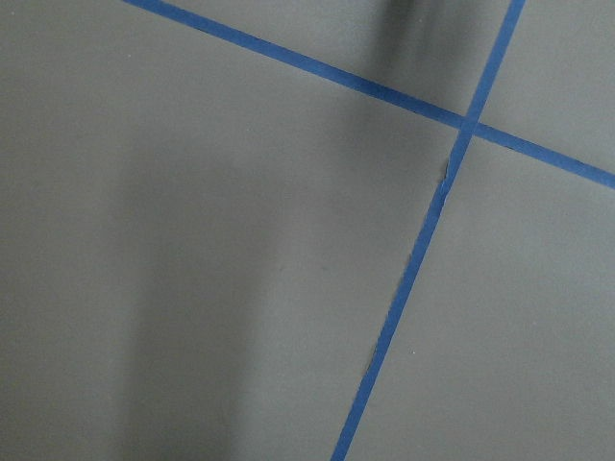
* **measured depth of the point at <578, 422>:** 34.8 cm.
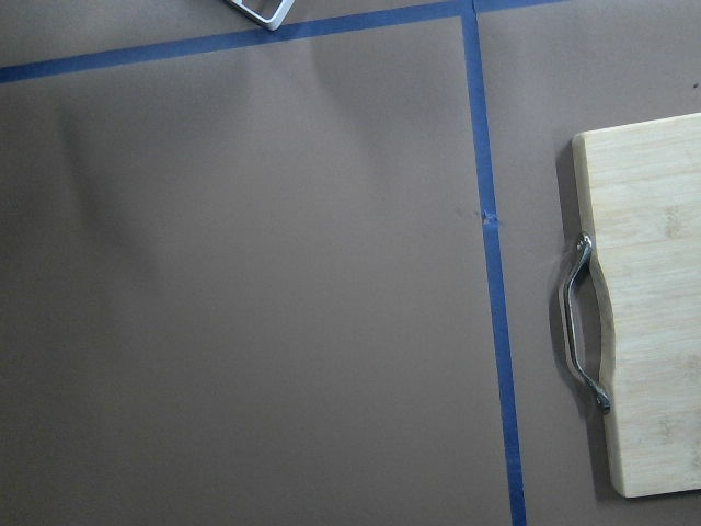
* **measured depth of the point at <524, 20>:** 32.0 cm.
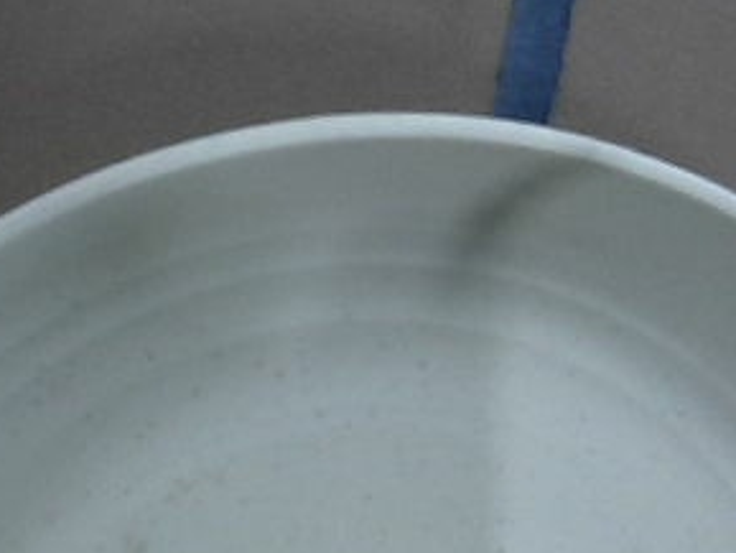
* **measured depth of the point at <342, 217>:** 16.3 cm.
